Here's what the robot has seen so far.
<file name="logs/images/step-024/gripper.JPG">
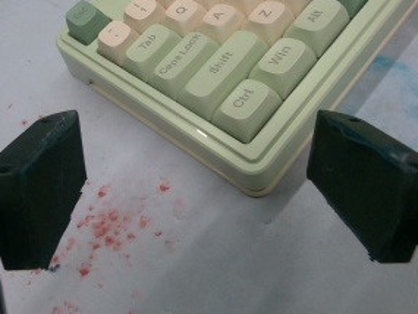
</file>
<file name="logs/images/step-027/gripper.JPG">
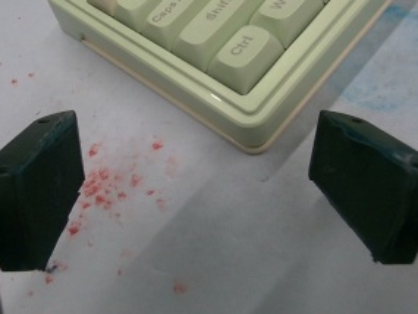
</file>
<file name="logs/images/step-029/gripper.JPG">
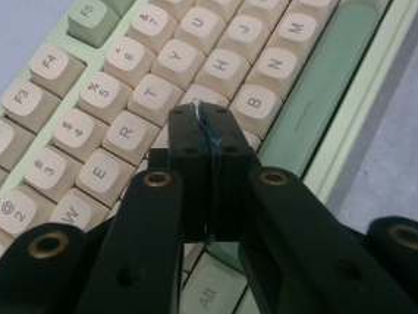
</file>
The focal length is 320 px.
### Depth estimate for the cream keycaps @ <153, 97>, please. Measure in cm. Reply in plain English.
Its depth is about 12.6 centimeters.

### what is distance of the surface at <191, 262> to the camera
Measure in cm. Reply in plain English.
The surface at <191, 262> sits about 10.9 centimeters away.

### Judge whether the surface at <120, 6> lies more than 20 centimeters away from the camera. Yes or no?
No

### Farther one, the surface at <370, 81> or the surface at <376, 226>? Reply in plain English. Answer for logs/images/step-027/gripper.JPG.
That would be the surface at <370, 81>.

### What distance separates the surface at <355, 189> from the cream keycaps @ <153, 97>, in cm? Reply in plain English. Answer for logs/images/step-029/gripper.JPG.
It comes to 9.2 centimeters.

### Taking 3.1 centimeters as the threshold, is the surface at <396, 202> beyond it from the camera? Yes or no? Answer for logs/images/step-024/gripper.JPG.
Yes

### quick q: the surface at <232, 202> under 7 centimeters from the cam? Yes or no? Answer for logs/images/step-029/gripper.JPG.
No

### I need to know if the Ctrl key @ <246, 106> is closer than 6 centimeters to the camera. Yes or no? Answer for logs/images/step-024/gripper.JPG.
No

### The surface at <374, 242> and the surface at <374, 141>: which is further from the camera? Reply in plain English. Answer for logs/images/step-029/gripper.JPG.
The surface at <374, 141>.

